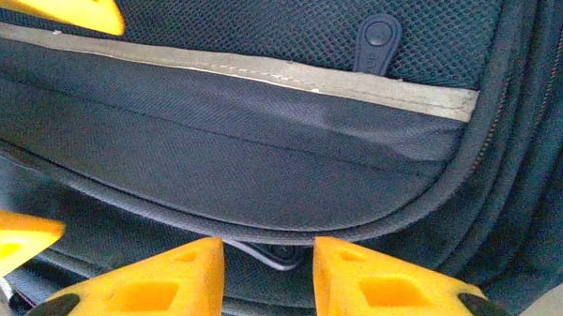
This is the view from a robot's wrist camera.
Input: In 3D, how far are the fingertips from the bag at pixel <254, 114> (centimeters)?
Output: 4.6 centimeters
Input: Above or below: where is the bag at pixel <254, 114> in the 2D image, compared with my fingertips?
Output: above
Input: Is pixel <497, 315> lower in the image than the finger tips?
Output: yes
